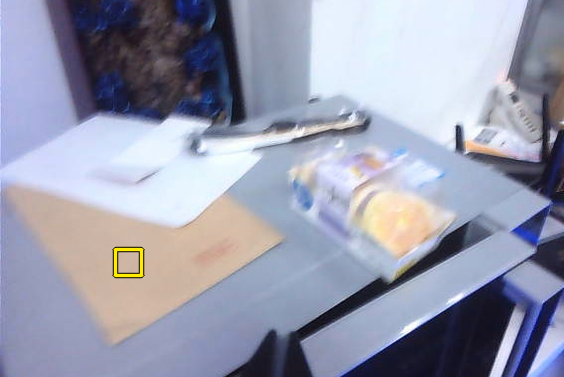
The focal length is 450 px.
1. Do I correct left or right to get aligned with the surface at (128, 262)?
left
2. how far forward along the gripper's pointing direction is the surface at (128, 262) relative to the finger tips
approx. 198 millimetres
